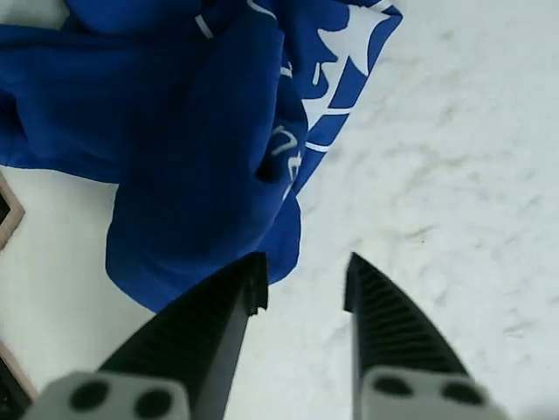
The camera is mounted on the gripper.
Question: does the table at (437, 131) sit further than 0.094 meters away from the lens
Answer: yes

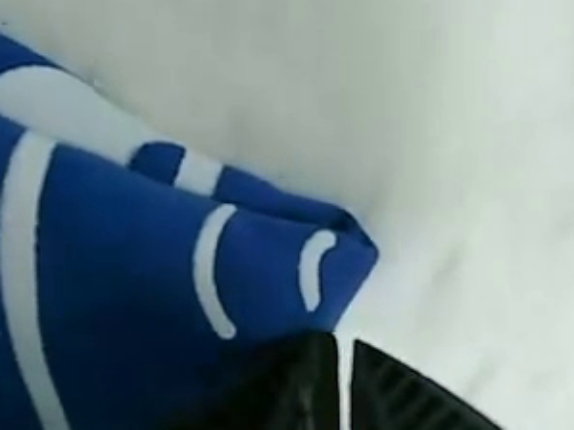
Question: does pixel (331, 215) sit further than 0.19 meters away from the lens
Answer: no

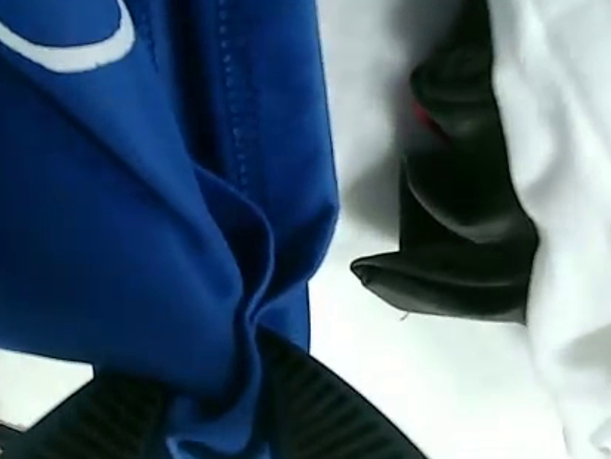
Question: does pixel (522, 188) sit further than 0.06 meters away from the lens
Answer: yes

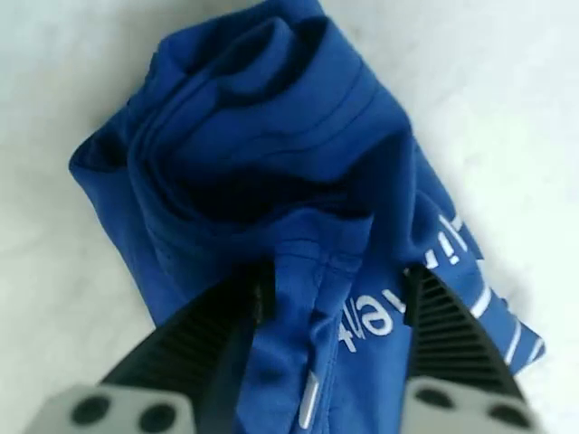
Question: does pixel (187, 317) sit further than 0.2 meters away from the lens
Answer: no

